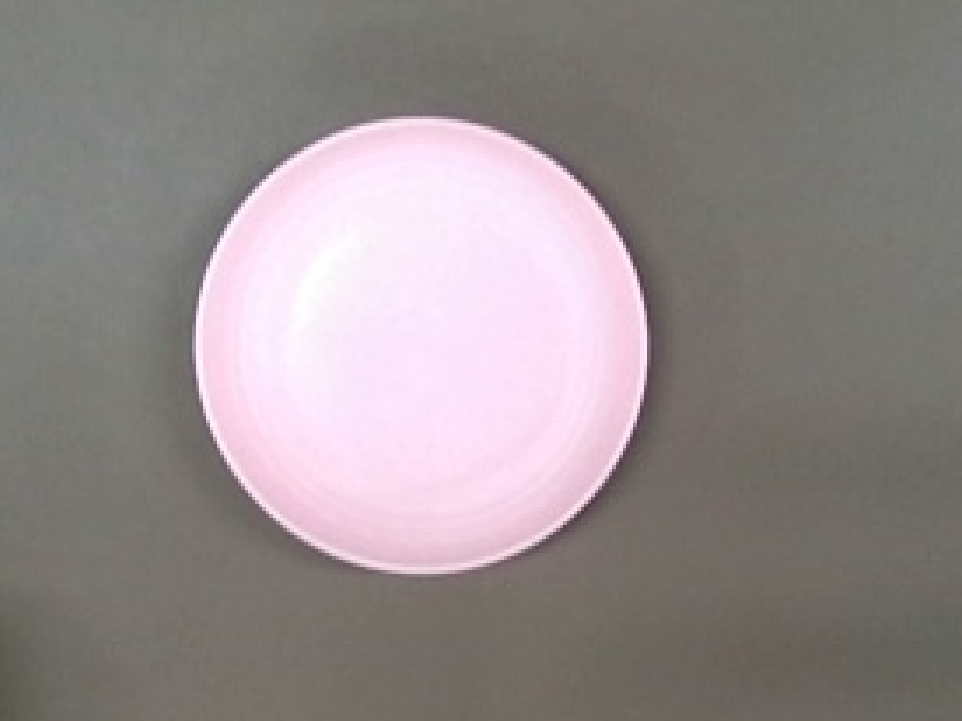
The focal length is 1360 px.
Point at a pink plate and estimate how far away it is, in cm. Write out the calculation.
Position in the image: (425, 306)
Opposite edges: (421, 120), (421, 572)
Size in pixels = 572 − 120 = 452 px
Real size ≈ 19.8 cm
Depth = focal length × real size ÷ size in pixels = 1360 × 19.8 ÷ 452 = 59.6 cm
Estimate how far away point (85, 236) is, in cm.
61.4
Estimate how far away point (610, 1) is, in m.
0.596
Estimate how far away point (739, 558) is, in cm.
64.2
